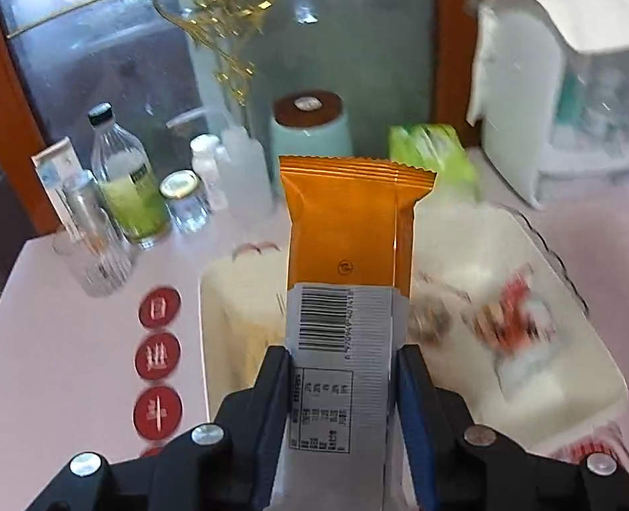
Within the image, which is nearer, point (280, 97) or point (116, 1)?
point (116, 1)

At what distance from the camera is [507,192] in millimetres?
542

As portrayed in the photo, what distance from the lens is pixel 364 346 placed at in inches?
4.51

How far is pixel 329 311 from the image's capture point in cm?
11.9

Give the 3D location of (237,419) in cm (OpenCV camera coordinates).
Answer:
(-1.8, 3.7, 8.8)

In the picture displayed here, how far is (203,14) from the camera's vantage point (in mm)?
444

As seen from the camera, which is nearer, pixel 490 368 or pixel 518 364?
pixel 518 364

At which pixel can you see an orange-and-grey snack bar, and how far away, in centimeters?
(347, 311), 11.8 centimeters

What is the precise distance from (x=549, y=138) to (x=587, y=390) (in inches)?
11.69

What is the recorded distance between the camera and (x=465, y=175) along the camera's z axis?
1.575ft

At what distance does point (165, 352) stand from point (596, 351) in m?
0.423

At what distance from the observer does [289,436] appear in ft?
0.362

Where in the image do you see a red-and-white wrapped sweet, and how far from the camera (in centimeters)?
(516,321), 32.8 centimeters

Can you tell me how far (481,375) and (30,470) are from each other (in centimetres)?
48.4

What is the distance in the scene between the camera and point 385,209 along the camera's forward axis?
0.126 metres

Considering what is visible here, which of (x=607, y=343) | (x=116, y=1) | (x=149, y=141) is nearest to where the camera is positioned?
(x=607, y=343)

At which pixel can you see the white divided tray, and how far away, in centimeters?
(593,377), 28.1 centimeters

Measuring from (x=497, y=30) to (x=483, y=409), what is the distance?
0.457 meters

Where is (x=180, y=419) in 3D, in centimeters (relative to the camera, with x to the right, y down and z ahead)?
(-13.2, 15.9, 36.4)

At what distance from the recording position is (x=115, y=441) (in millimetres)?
347
